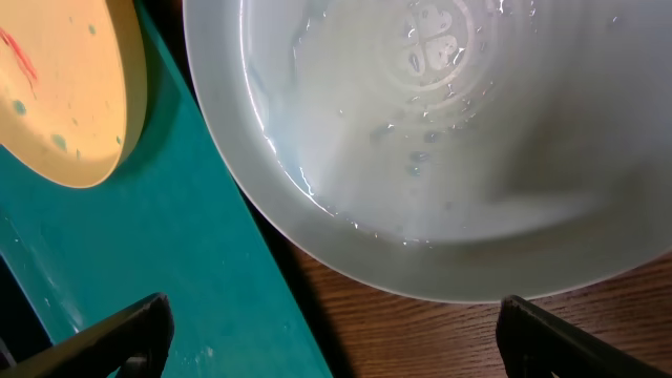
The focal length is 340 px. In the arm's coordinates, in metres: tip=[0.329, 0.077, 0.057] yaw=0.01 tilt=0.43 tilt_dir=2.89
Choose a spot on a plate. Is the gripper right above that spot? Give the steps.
Plate: at (74, 74)
Where the gripper would land: (390, 227)
Gap right in the image ~ -0.195 m
Gap up in the image ~ 0.064 m
Image right, in the arm's axes = (cos(yaw), sin(yaw)) = (cos(0.01), sin(0.01)) = (1.000, 0.010)
Image up, in the arm's axes = (-sin(yaw), cos(yaw)) = (-0.010, 1.000)
Move = gap right * image right + gap up * image up = -0.195 * (1.000, 0.010) + 0.064 * (-0.010, 1.000) = (-0.196, 0.062) m
Goal = tip + move = (0.329, 0.077) + (-0.196, 0.062) = (0.133, 0.139) m
Length of the move = sqrt((-0.196)**2 + 0.062**2) = 0.206 m
Lined up (within 0.02 m)? 0.206 >= 0.02, so no
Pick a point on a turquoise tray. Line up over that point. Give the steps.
Turquoise tray: at (131, 237)
Where the gripper would land: (390, 227)
Gap right in the image ~ -0.182 m
Gap up in the image ~ -0.044 m
Image right, in the arm's axes = (cos(yaw), sin(yaw)) = (cos(0.01), sin(0.01)) = (1.000, 0.010)
Image up, in the arm's axes = (-sin(yaw), cos(yaw)) = (-0.010, 1.000)
Move = gap right * image right + gap up * image up = -0.182 * (1.000, 0.010) + (-0.044) * (-0.010, 1.000) = (-0.182, -0.046) m
Goal = tip + move = (0.329, 0.077) + (-0.182, -0.046) = (0.147, 0.031) m
Length of the move = sqrt((-0.182)**2 + (-0.046)**2) = 0.188 m
Lined up to begin with (within 0.02 m)? 0.188 >= 0.02, so no
